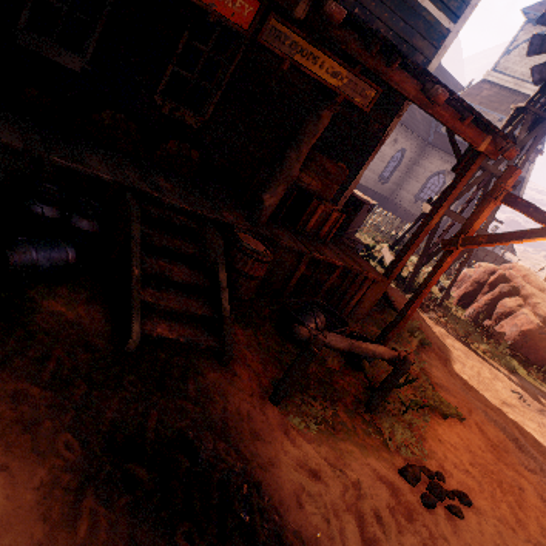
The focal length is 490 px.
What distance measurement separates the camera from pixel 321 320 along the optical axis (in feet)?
23.4

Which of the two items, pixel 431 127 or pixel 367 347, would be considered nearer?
pixel 367 347

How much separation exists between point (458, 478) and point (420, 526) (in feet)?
5.18

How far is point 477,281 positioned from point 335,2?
1253 cm

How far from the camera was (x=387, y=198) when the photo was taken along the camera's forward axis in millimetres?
33450

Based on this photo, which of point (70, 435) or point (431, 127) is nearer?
point (70, 435)

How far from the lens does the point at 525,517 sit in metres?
6.36

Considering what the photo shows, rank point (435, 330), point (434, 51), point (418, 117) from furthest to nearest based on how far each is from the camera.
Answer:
1. point (418, 117)
2. point (435, 330)
3. point (434, 51)

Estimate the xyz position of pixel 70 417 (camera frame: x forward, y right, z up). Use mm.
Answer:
(3461, -1495, -1057)

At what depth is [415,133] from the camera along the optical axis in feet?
99.3

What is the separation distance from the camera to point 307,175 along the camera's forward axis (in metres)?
8.03

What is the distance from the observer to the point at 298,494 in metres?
4.29

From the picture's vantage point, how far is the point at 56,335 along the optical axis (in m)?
4.13

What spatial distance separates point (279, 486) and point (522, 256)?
72.4 m

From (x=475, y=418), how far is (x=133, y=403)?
6240 millimetres

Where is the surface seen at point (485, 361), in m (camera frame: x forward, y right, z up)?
(12.26, 4.72, -2.01)

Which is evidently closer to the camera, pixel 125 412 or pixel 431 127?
pixel 125 412

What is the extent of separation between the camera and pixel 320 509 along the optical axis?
425 cm

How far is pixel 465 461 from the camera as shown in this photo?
6747 mm

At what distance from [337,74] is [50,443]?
199 inches

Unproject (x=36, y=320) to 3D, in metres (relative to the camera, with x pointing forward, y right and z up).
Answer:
(4.15, -2.12, -0.42)

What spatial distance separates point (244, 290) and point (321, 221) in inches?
103

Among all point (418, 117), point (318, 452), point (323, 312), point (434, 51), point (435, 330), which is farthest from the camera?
point (418, 117)
